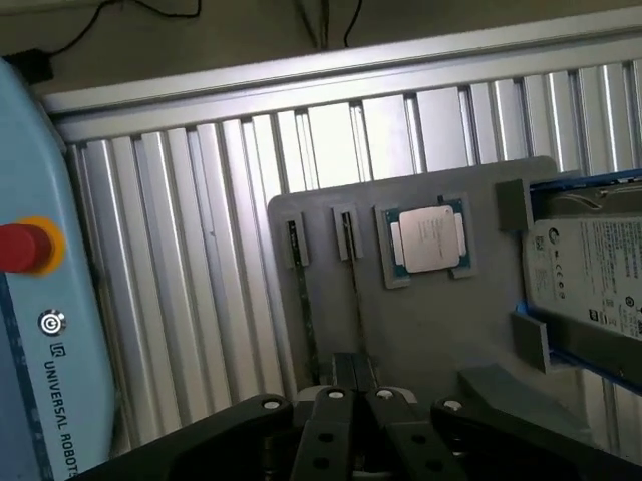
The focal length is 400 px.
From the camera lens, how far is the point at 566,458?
7.7 centimetres

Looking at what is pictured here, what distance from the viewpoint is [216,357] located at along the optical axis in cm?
29.1

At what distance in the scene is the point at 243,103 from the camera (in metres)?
0.282

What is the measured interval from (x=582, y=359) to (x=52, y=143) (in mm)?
348

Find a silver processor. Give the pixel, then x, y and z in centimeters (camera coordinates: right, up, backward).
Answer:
[429,237], at (7.4, 0.5, -26.6)

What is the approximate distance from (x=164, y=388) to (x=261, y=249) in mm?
127

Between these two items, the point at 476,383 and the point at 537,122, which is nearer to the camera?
the point at 476,383

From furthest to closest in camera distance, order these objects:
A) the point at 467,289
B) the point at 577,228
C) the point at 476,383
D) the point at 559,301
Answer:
the point at 467,289 → the point at 476,383 → the point at 559,301 → the point at 577,228

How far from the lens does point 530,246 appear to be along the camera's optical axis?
0.262m

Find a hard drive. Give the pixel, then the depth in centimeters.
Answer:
(592, 276), 20.8 centimeters

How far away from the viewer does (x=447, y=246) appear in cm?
26.6

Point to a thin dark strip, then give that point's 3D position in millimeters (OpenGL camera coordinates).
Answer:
[354,290], at (24, -32, -280)

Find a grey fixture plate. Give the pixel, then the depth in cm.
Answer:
(442, 332), 28.2 cm

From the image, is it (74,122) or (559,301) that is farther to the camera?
(74,122)

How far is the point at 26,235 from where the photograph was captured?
22.5 centimetres

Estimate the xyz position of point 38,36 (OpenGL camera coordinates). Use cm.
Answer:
(-79.1, 58.7, -109.8)

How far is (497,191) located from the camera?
0.906 feet

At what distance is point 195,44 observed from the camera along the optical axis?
43.03 inches

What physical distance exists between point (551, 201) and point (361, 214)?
117 mm

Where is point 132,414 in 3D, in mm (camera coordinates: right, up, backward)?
(-140, -126, -292)

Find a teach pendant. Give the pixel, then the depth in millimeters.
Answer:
(39, 301), 246 millimeters

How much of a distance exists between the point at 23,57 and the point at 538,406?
1.436 meters
